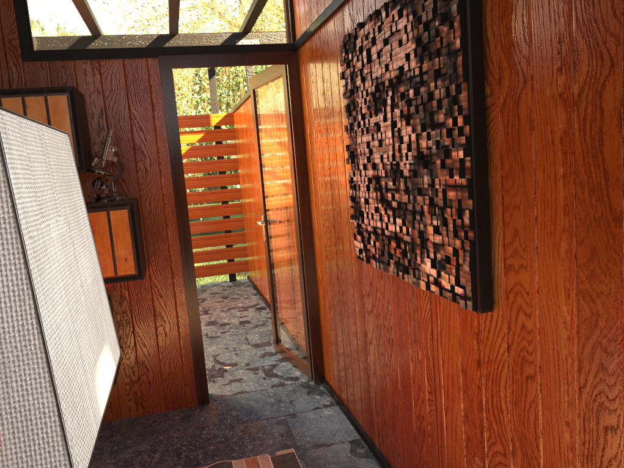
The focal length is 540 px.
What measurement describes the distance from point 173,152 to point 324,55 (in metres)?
0.96

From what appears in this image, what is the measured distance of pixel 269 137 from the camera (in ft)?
11.4

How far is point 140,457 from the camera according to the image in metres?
2.56

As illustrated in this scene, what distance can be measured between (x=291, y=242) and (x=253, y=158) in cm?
187

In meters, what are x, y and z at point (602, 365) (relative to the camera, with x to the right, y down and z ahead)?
(0.55, 0.25, 1.02)

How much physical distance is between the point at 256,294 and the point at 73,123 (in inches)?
133

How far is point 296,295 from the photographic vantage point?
3377 millimetres

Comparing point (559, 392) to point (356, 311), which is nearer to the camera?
point (559, 392)

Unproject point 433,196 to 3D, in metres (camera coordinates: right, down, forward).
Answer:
(0.33, -0.10, 1.46)

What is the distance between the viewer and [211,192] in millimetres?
6158

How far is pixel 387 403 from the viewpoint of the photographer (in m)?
2.21

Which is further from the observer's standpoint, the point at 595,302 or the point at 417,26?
the point at 417,26

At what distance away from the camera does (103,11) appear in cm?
276

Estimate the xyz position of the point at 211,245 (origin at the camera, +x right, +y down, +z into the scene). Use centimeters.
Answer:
(-116, 13, 622)

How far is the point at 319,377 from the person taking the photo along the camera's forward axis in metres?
3.24

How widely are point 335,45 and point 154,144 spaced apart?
3.68ft

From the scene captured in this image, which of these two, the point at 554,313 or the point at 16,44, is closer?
the point at 554,313

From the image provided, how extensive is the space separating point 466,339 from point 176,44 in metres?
2.19

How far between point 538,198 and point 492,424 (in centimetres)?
65

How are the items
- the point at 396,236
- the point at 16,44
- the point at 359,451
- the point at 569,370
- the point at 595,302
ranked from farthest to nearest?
the point at 16,44 > the point at 359,451 > the point at 396,236 > the point at 569,370 > the point at 595,302

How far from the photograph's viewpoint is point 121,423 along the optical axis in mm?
2930

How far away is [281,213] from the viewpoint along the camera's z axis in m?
3.44

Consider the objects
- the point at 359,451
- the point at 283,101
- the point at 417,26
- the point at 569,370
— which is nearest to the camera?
the point at 569,370
